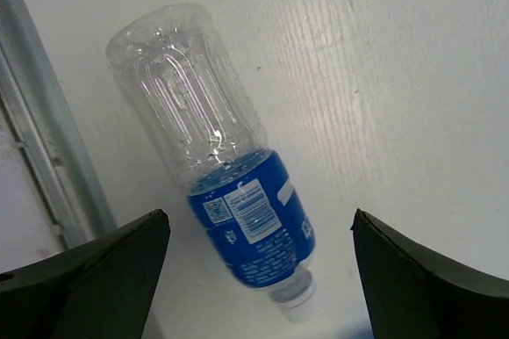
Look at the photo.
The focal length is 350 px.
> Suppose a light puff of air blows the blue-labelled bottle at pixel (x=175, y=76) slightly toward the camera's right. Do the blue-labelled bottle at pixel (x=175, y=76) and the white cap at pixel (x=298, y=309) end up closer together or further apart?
closer together
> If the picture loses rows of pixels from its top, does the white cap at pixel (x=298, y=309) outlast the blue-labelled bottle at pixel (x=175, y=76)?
yes
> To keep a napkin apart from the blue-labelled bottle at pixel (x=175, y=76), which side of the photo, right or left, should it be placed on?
right
